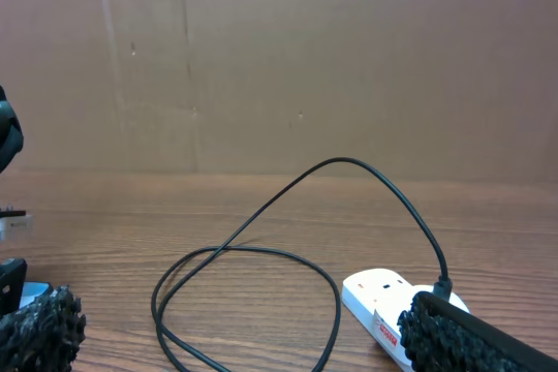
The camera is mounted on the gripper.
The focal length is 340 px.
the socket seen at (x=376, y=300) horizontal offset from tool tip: 12cm right
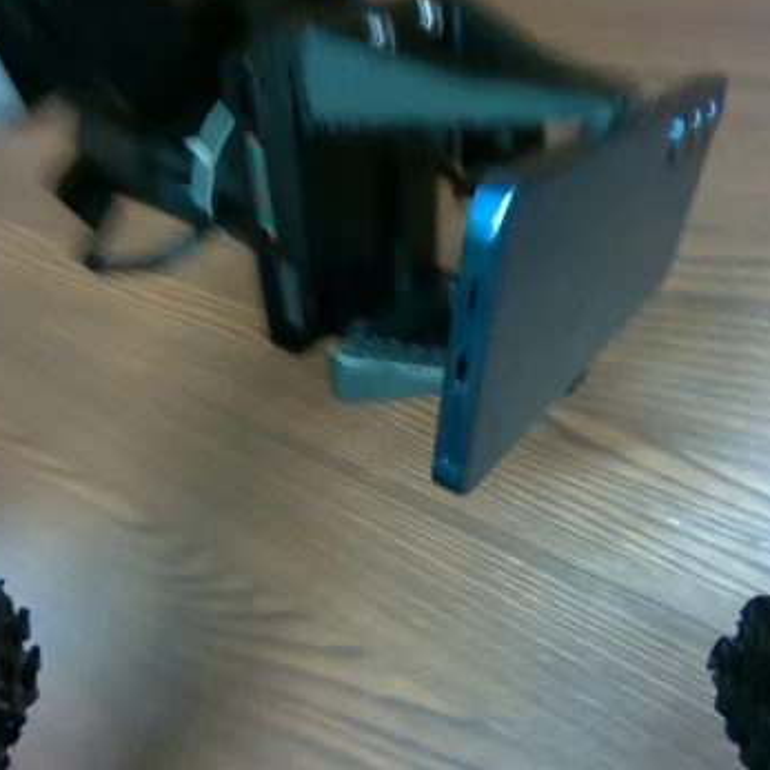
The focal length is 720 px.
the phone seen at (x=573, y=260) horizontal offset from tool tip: 4cm right
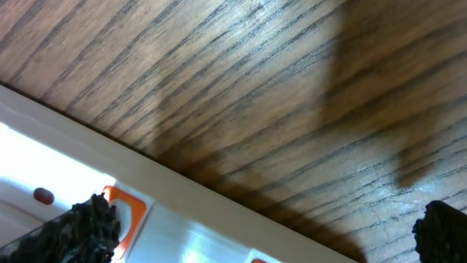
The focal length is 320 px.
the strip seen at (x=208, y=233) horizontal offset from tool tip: 2cm left
